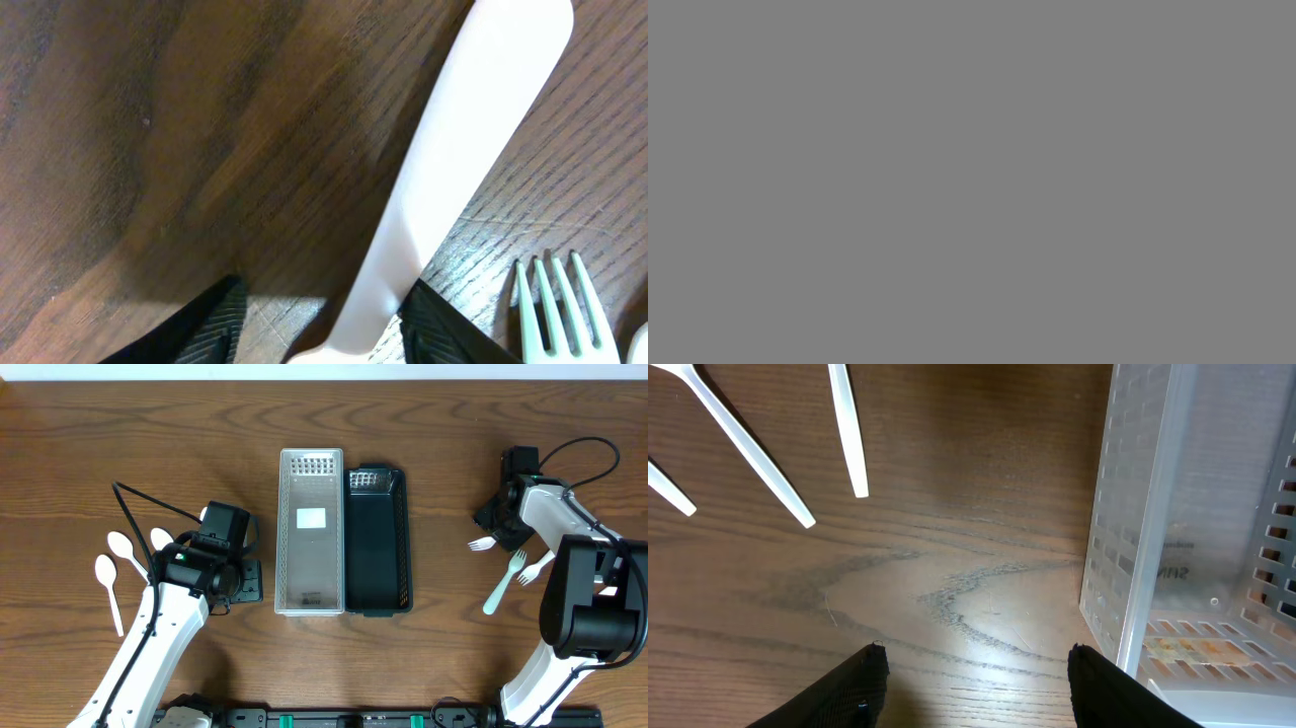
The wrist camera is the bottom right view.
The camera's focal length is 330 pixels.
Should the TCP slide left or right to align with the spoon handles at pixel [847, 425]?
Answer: left
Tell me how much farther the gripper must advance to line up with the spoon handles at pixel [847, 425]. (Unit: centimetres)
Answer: 13 cm
